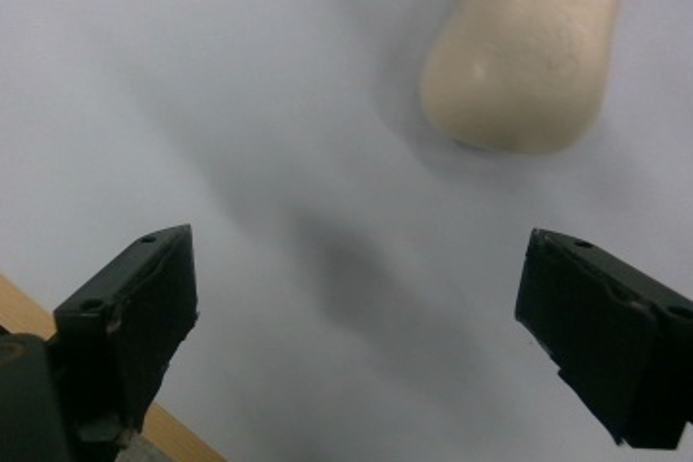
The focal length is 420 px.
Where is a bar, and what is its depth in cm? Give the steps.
Pixel: (516, 74)
Opposite edges: (420, 77), (605, 77)
Size in the image = 605 - 420 = 185 px
Real size ≈ 4.8 cm
Distance = focal length * real size / size in the image = 420 * 4.8 / 185 = 10.9 cm
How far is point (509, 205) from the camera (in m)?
0.146
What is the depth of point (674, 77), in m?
0.138
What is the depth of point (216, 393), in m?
0.159
